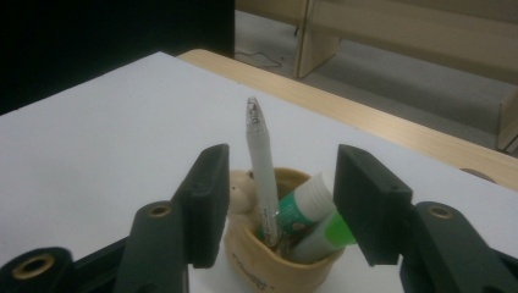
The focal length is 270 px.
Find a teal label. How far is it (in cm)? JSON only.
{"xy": [296, 222], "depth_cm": 17.0}
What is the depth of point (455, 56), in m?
1.258
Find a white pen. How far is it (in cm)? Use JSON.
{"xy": [258, 137], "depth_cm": 12.6}
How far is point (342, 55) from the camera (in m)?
2.099
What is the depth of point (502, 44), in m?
1.140
